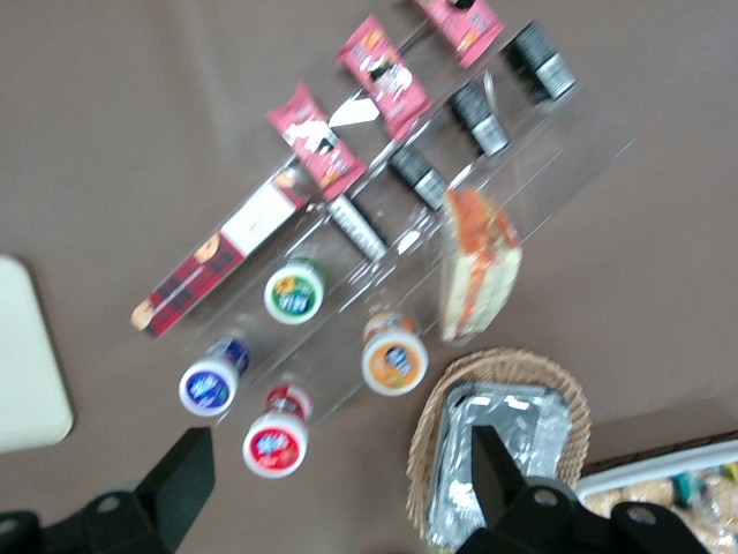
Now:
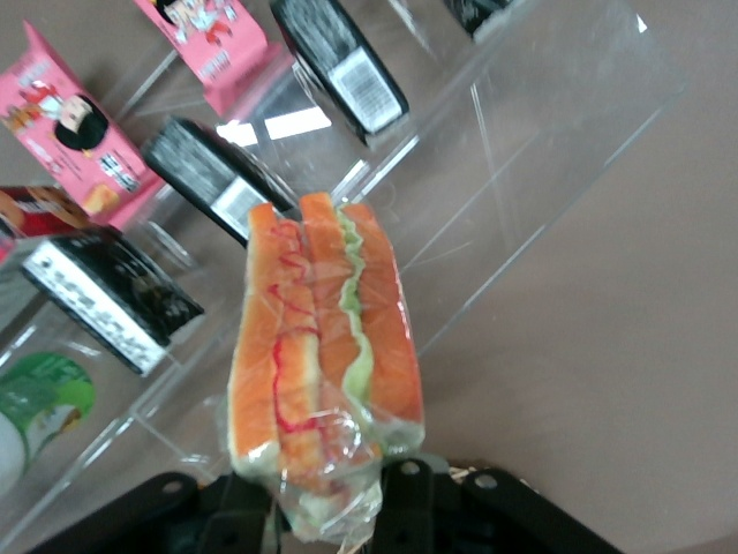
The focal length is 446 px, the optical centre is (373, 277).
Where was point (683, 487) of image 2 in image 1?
[641, 374]
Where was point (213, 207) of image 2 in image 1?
[415, 187]
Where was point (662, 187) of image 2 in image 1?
[635, 185]
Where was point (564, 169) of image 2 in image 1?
[577, 172]
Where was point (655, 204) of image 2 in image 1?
[630, 196]
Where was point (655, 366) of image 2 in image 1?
[627, 295]
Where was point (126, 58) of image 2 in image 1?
[328, 98]
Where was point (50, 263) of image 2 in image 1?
[340, 209]
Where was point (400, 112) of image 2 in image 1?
[503, 146]
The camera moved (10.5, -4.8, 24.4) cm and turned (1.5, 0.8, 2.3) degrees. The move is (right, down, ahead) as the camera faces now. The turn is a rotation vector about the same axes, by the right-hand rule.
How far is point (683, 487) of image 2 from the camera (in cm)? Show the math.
Match in image 1: (641, 374)
Lens distortion: small
With the camera's turn undone = (641, 374) rotated by (-1.5, -0.8, -2.3) degrees = (638, 375)
Disparity in y = 375 - 487 = -112 px
Pixels from centre = 375 - 277 = 98 px
Depth = (focal length * move down - pixels from centre * move ahead) / disparity = (446 * (-4.8) - 98 * 24.4) / (-112) = (-2140.8 - 2391.2) / (-112) = -4532 / (-112) = 40.5 cm
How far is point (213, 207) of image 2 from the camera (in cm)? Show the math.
Match in image 1: (415, 187)
Lens distortion: small
With the camera's turn undone = (415, 187) rotated by (-1.5, -0.8, -2.3) degrees = (405, 198)
Disparity in x = 405 - 213 = 192 px
Pixels from centre = 405 - 373 = 32 px
Depth = (focal length * move right - pixels from centre * move ahead) / disparity = (446 * 10.5 - 32 * 24.4) / 192 = (4683 - 780.8) / 192 = 3902.2 / 192 = 20.3 cm
